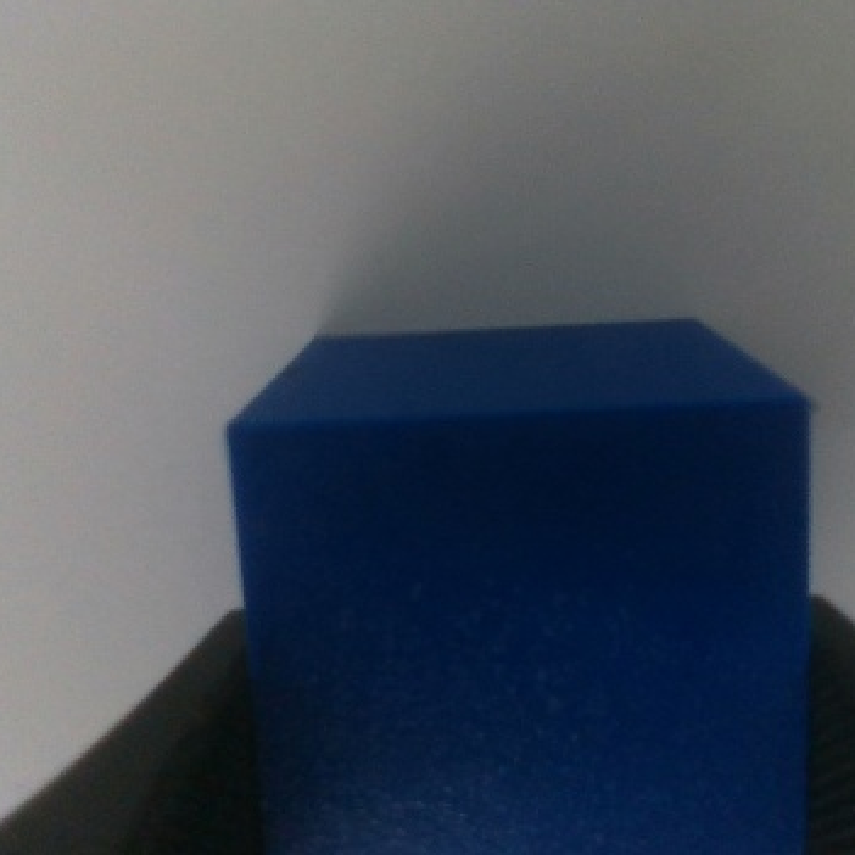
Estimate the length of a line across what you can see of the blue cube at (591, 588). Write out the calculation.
Real span: about 5.0 cm
Edges: (244, 588), (807, 588)
Apparent span = 807 - 244 = 563 px
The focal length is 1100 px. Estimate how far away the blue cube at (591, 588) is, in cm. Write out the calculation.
Depth = focal length * real span / apparent span = 1100 * 5.0 / 563 = 9.8 cm
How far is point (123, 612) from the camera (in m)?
0.151
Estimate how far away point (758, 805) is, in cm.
10.2
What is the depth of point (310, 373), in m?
0.119
